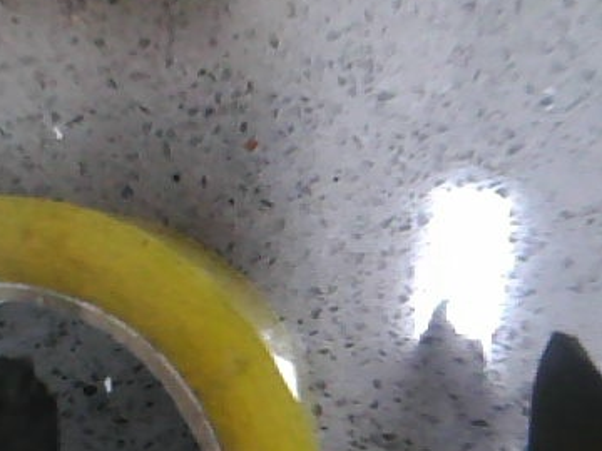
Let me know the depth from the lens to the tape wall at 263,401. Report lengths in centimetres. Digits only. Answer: 13.4
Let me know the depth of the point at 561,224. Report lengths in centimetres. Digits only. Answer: 18.2
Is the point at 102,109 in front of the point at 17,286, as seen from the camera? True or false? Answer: false
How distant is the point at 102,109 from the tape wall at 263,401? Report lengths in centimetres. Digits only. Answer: 8.5
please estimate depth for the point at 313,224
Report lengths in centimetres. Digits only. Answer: 18.4
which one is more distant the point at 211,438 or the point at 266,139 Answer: point at 266,139
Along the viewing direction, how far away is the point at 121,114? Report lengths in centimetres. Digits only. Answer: 18.7
